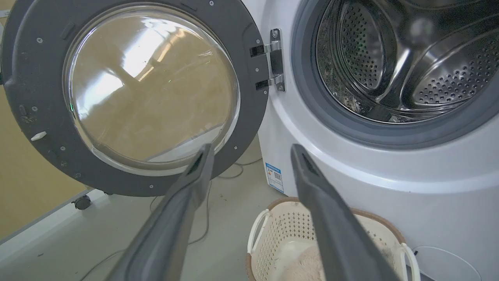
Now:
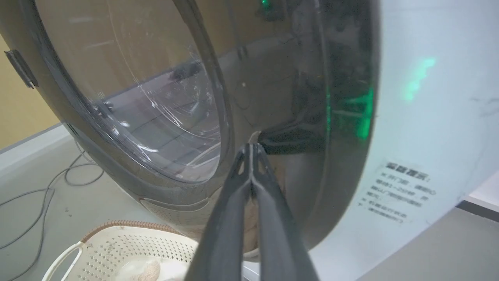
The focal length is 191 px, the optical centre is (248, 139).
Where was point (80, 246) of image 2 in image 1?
[267, 213]
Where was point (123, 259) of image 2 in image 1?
[284, 238]
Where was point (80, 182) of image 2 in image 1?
[229, 176]
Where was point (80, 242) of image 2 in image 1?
[267, 209]
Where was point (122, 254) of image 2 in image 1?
[284, 233]
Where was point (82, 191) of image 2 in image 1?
[232, 183]
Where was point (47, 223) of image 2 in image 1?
[209, 204]
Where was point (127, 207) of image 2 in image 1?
[273, 199]
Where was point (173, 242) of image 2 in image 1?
hidden
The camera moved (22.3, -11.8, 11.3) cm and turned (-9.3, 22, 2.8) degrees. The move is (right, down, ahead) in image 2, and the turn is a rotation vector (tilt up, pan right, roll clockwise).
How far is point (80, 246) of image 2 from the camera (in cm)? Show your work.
Match in image 1: (267, 213)
Lens distortion: too large to triangulate
Depth ≈ 39.1 cm
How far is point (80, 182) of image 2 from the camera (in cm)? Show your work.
Match in image 1: (229, 176)
Lens distortion: too large to triangulate
Depth ≈ 70.6 cm
